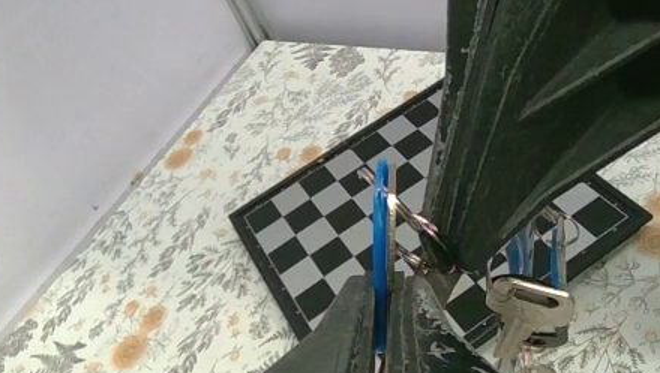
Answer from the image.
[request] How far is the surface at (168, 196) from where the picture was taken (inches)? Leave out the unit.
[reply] 33.3
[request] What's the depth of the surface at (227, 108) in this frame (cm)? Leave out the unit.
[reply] 93.2
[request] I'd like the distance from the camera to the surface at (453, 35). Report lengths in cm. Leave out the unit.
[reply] 14.6
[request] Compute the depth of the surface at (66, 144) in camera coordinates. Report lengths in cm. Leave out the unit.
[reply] 83.4
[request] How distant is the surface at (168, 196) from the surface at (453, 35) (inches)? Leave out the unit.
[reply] 29.0
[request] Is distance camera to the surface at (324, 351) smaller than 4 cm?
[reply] no
